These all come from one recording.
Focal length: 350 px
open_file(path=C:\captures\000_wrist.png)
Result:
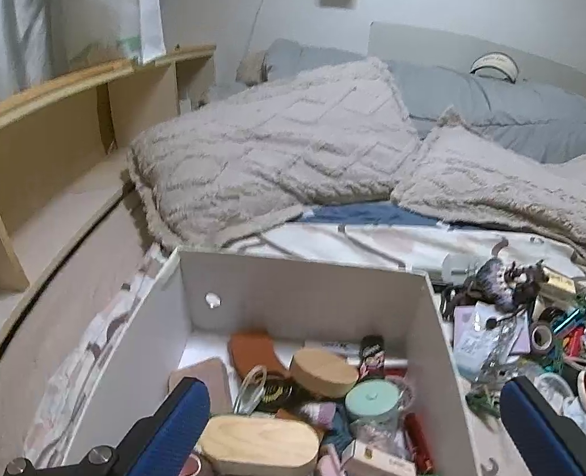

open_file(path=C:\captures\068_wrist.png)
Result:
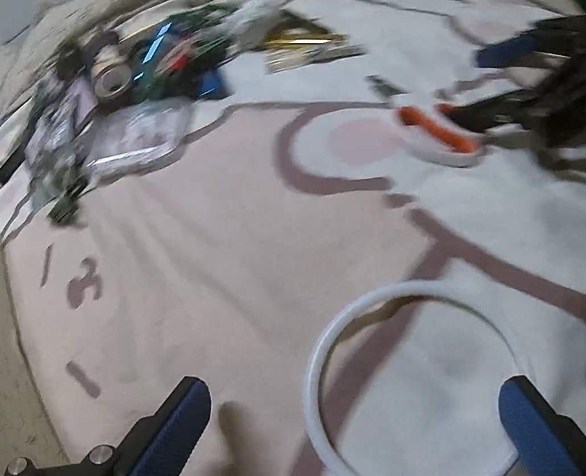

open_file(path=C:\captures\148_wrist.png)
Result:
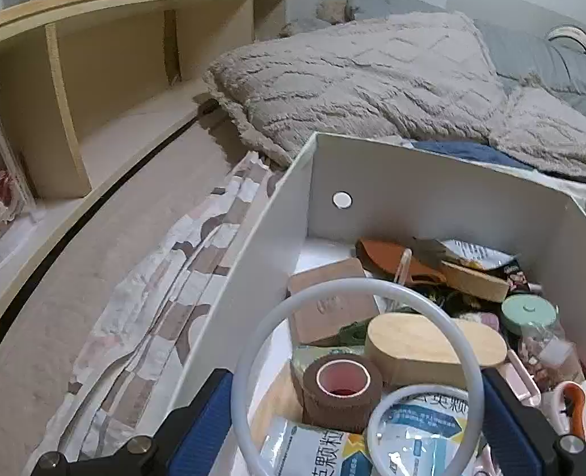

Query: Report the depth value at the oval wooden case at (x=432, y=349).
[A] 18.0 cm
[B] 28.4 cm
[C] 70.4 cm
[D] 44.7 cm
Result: [A] 18.0 cm
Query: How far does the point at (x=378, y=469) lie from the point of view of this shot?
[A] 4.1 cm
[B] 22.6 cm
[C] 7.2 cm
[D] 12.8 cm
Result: [D] 12.8 cm
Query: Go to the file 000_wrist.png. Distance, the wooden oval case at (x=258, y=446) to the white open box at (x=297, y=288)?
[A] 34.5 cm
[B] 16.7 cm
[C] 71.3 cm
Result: [B] 16.7 cm
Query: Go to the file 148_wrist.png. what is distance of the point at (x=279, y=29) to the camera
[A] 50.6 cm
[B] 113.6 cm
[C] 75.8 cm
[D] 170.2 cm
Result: [B] 113.6 cm
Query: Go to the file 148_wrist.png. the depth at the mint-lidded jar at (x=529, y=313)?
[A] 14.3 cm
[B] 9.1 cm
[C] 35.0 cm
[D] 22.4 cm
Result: [D] 22.4 cm
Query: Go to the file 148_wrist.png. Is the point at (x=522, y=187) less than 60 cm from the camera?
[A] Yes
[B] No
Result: [A] Yes
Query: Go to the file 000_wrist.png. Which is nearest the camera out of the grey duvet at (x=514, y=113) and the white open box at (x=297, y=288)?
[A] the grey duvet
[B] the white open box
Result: [B] the white open box
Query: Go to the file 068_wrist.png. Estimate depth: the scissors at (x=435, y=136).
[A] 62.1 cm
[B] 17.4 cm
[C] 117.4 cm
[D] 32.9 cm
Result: [B] 17.4 cm
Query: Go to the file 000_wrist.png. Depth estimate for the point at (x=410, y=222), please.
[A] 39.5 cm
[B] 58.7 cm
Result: [B] 58.7 cm
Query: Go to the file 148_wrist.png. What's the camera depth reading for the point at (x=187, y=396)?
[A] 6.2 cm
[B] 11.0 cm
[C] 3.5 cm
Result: [B] 11.0 cm
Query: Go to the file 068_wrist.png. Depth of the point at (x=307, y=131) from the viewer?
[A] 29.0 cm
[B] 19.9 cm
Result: [B] 19.9 cm
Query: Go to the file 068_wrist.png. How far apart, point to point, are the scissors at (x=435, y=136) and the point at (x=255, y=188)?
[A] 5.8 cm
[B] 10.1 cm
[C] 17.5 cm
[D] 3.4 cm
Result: [B] 10.1 cm
